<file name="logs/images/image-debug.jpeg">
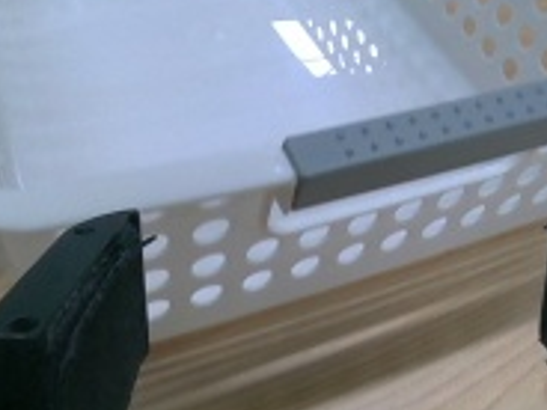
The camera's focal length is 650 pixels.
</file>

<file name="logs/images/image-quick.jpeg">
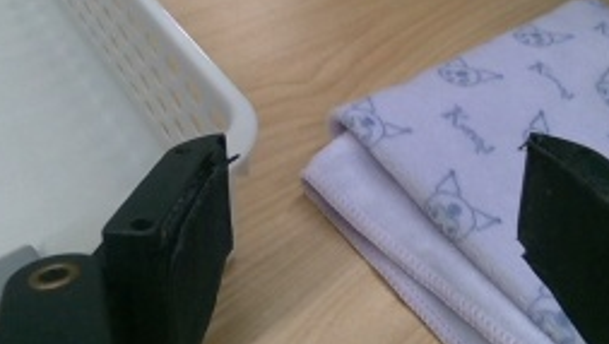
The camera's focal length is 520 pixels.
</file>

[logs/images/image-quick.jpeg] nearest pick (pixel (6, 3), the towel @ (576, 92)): The towel @ (576, 92).
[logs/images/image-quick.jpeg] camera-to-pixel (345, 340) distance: 19.7cm.
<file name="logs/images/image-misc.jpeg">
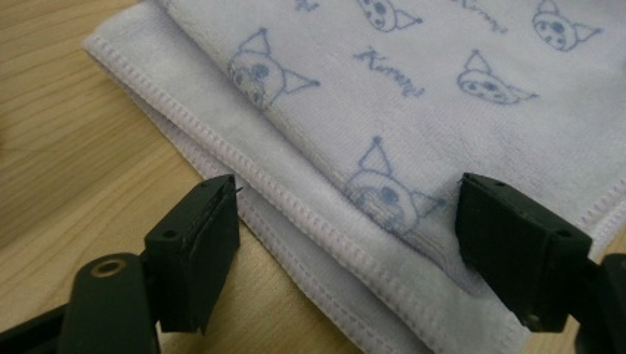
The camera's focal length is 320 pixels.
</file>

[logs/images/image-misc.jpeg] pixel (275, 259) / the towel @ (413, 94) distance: 6.5cm.
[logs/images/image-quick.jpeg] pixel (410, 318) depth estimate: 20.3cm.
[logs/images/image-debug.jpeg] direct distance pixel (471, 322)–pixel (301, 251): 6.9cm.
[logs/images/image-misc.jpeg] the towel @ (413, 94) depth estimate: 9.2cm.
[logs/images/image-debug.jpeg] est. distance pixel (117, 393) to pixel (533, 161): 15.0cm.
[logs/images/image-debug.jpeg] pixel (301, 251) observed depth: 17.5cm.
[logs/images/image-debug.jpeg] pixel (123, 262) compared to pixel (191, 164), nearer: Pixel (123, 262).
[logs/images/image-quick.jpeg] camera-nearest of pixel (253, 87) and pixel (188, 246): Pixel (188, 246).
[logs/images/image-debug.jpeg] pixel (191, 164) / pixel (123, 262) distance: 4.2cm.
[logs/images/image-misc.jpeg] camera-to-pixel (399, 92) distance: 9.4cm.
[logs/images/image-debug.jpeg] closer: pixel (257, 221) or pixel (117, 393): Pixel (117, 393).
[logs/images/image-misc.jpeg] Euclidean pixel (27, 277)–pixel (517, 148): 14.5cm.
